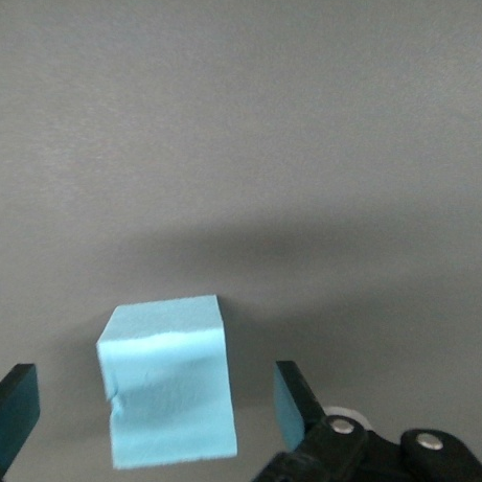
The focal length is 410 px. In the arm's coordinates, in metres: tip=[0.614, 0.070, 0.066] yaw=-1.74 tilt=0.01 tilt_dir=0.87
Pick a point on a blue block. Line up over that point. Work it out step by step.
Blue block: at (167, 393)
Going straight down, the gripper lands at: (159, 380)
Gap right in the image ≈ 0.003 m
Gap up in the image ≈ -0.007 m
Image right, in the arm's axes = (cos(yaw), sin(yaw)) = (cos(-1.74), sin(-1.74)) = (-0.168, -0.986)
Image up, in the arm's axes = (-sin(yaw), cos(yaw)) = (0.986, -0.168)
Move = gap right × image right + gap up × image up = 0.003 × (-0.168, -0.986) + (-0.007) × (0.986, -0.168) = (-0.007, -0.002) m
New position = tip + move = (0.614, 0.070) + (-0.007, -0.002) = (0.607, 0.068) m
Length of the move = √((-0.007)² + (-0.002)²) = 0.007 m
Lined up before the move (within 0.02 m)? 0.007 < 0.02, so yes
